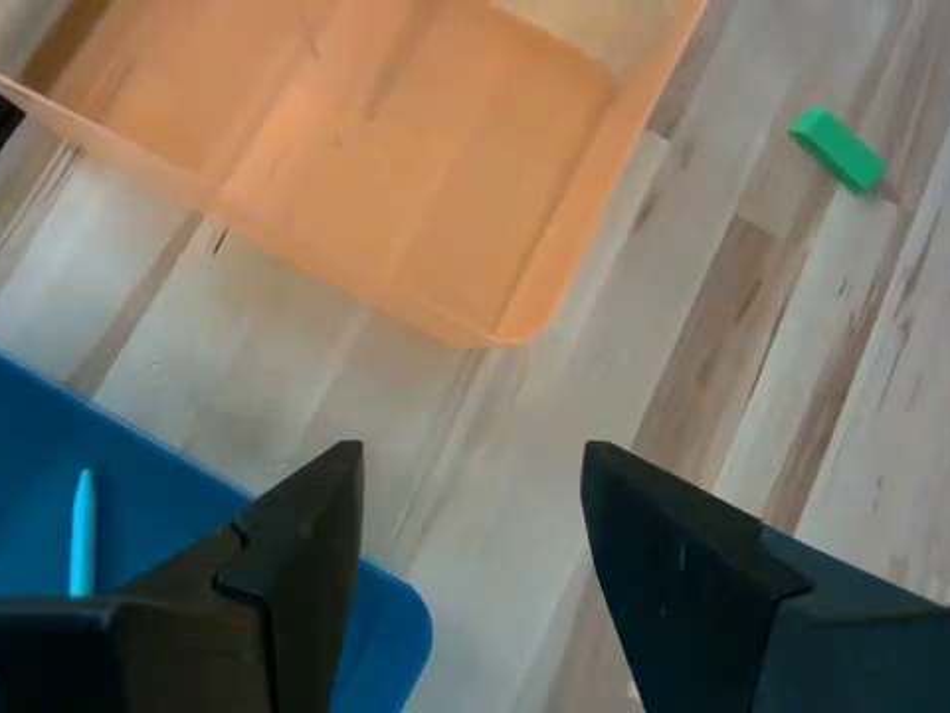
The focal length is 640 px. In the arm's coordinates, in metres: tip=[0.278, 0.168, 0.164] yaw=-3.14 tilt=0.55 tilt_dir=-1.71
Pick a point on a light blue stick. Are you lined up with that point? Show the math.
Light blue stick: pixel (82, 533)
Where the gripper would land: (416, 482)
Offset right in the image ≈ -0.138 m
Offset up in the image ≈ -0.021 m
Image right, in the arm's axes = (cos(yaw), sin(yaw)) = (cos(-3.14), sin(-3.14)) = (-1.000, -0.002)
Image up, in the arm's axes = (-sin(yaw), cos(yaw)) = (0.002, -1.000)
Move = offset right × image right + offset up × image up = -0.138 × (-1.000, -0.002) + (-0.021) × (0.002, -1.000) = (0.138, 0.021) m
New position = tip + move = (0.278, 0.168) + (0.138, 0.021) = (0.416, 0.189) m
Distance to move = √(0.138² + 0.021²) = 0.140 m
Lined up (within 0.02 m)? 0.140 ≥ 0.02, so no
